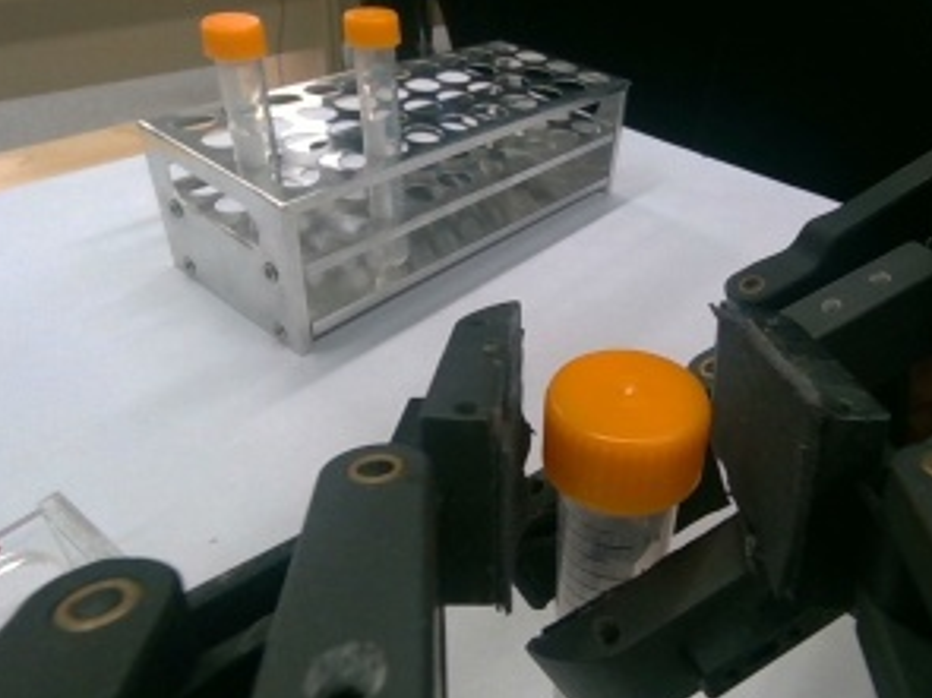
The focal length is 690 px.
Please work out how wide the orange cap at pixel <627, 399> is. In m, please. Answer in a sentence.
The span of the orange cap at pixel <627, 399> from edge to edge is 0.020 meters.

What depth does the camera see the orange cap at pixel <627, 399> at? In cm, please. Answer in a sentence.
In this image, the depth of the orange cap at pixel <627, 399> is roughly 8.8 centimeters.

